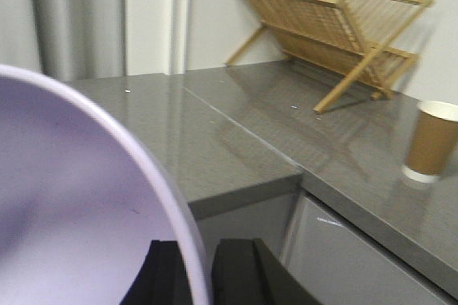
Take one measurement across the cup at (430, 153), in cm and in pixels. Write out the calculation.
Physical size: about 15.0 cm
Edges: (423, 182), (443, 102)
Apparent size = sqrt((443 - 423)^2 + (182 - 102)^2) = 82 px
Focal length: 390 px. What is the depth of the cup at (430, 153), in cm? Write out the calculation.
Depth = focal length * physical size / apparent size = 390 * 15.0 / 82 = 71.3 cm
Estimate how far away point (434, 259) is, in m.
0.572
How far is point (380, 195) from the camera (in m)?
0.694
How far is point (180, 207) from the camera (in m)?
0.091
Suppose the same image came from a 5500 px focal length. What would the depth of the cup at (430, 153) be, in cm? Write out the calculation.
Depth = focal length * physical size / apparent size = 5500 * 15.0 / 82 = 1006.1 cm
